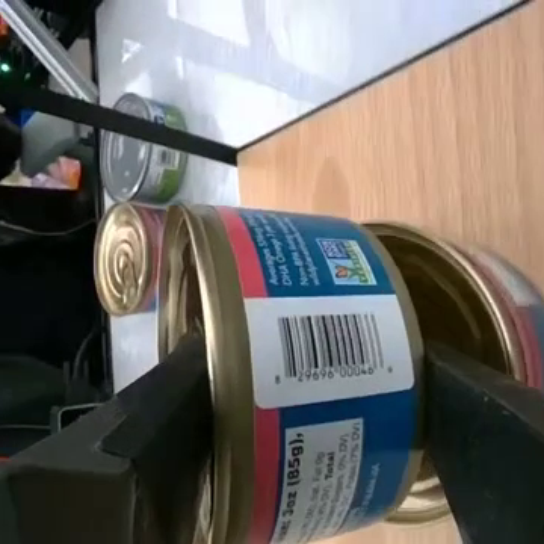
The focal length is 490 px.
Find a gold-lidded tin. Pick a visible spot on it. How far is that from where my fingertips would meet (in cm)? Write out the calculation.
Where the fingertips would meet: pixel (315, 357), depth ≈ 10.9 cm
Gold-lidded tin: pixel (271, 272), depth ≈ 9.4 cm
Ahead = object depth − fingertip depth = 9.4 − 10.9 = -1.5 cm
Right of the fingertips ≈ -1.0 cm
Down from the fingertips ≈ -1.9 cm
Distance = √(ahead² + right² + down²) = √((-1.5)² + (-1.0)² + (-1.9)²) = 2.6 cm
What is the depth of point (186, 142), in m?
0.251
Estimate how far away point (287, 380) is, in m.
0.088
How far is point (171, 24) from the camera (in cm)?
35.8
